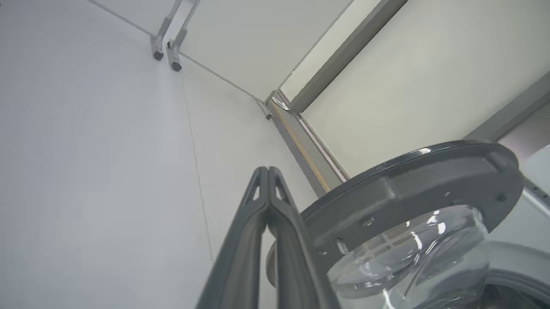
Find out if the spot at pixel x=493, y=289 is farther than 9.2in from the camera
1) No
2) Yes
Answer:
2)
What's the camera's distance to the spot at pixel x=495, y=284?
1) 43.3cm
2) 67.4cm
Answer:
1)
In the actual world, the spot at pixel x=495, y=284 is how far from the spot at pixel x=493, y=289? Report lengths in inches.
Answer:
0.5in
